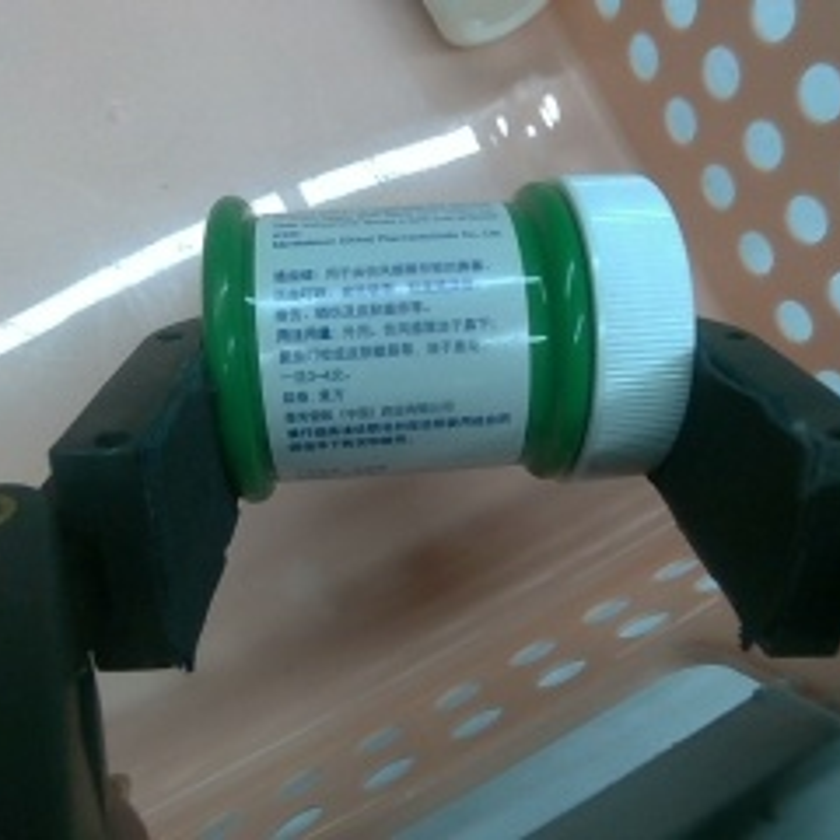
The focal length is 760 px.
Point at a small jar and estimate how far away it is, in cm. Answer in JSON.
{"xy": [446, 337], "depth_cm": 8.3}
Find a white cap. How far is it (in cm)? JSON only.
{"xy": [624, 215], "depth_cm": 8.7}
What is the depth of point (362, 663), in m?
0.149
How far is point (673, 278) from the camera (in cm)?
8.5
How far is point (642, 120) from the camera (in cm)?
15.8
